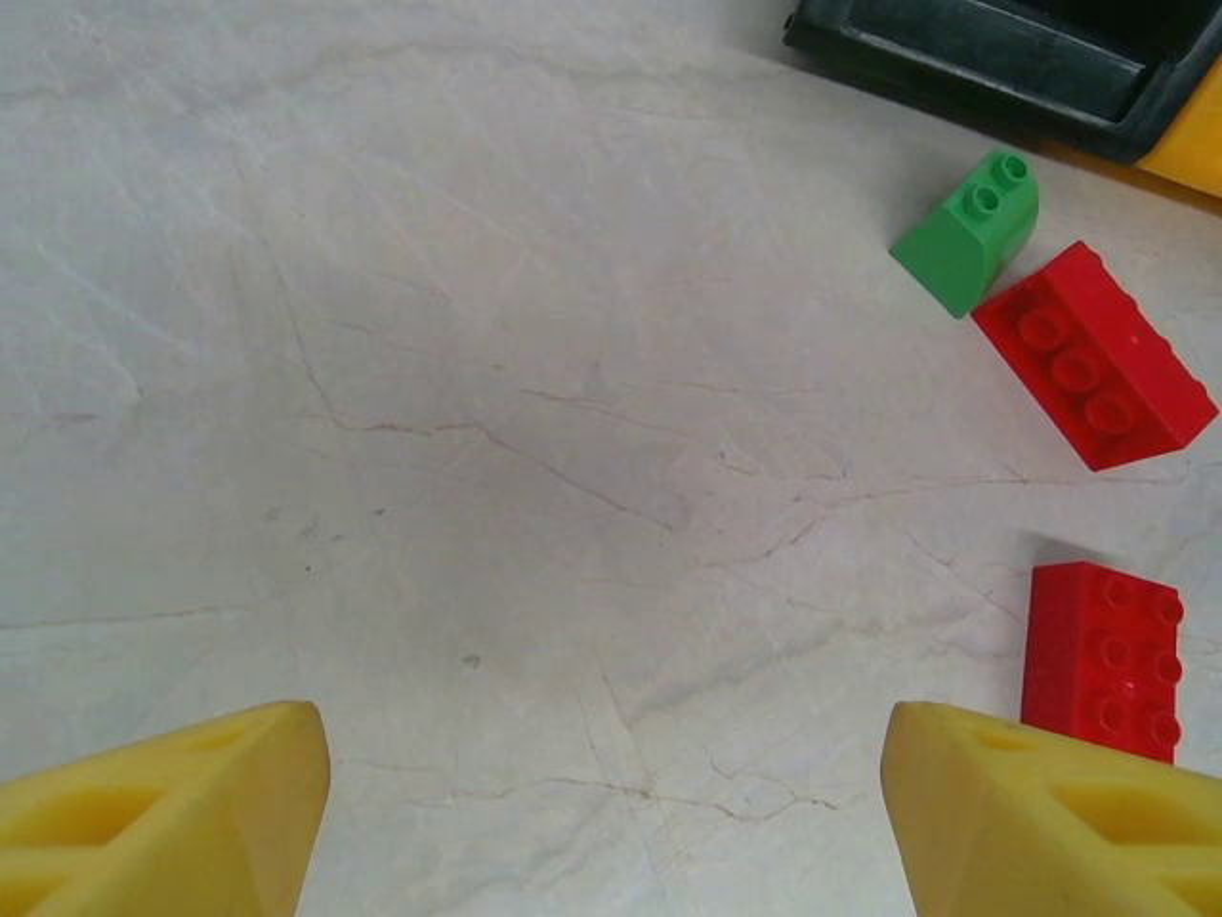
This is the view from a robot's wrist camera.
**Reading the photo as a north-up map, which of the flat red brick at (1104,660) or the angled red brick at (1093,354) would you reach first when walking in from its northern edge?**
the angled red brick

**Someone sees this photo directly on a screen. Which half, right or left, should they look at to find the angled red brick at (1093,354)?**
right

